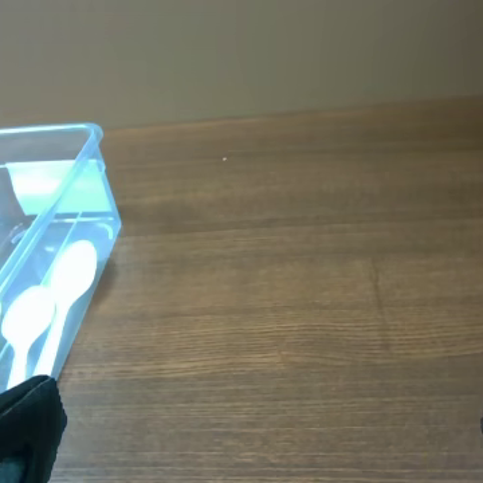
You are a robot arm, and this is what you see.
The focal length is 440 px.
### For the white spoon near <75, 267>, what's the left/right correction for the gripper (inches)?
left by 6.5 in

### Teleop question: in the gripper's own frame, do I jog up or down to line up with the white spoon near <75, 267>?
down

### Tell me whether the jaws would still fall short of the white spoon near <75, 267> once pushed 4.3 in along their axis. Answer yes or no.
yes

